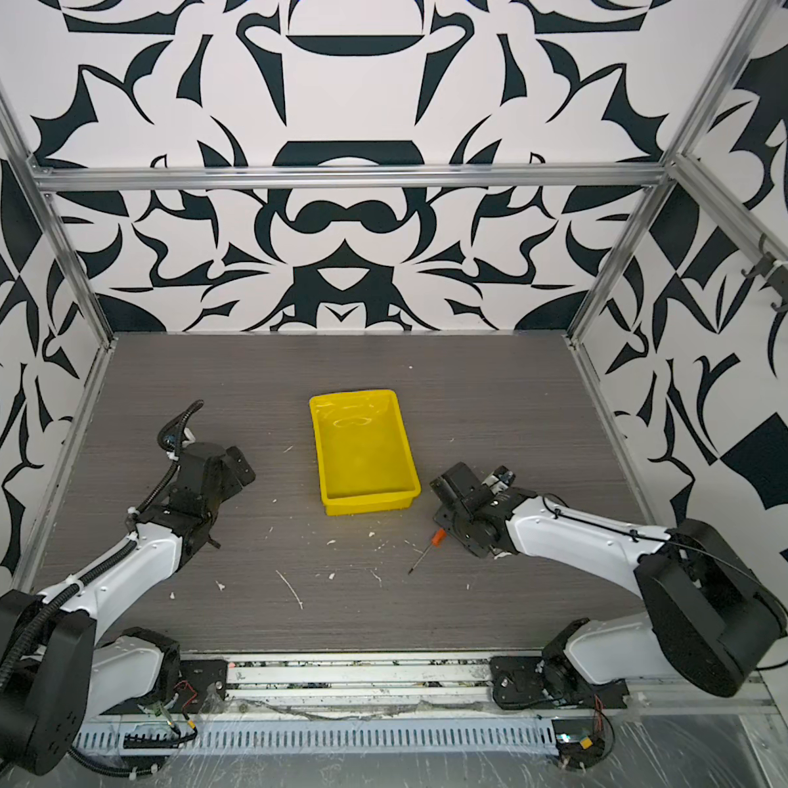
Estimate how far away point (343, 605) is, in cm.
83.5
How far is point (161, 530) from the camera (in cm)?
61.7
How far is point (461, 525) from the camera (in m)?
0.740
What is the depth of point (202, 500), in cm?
68.0
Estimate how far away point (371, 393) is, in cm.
104.3
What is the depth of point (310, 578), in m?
0.864
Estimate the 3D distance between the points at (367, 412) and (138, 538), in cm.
59.4
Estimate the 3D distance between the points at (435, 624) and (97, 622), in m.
0.565
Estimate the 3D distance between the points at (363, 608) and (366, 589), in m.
0.033
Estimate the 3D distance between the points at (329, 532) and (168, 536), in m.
0.379
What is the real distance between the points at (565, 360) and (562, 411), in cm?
16.9
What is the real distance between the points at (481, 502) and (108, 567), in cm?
49.4
